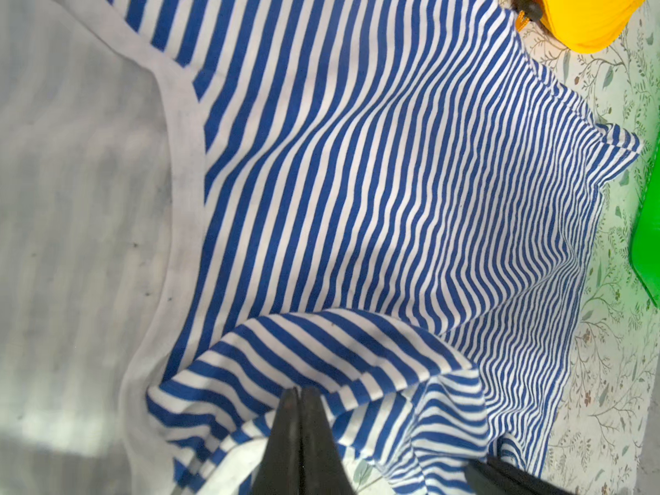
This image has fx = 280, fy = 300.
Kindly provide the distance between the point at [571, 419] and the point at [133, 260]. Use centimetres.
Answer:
41.4 cm
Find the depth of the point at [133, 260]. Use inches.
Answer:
3.9 in
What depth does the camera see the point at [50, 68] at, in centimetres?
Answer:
8.2 cm
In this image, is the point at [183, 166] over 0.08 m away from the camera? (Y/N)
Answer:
Y
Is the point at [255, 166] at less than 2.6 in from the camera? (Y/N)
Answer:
N
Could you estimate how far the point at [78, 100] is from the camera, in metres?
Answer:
0.087 m
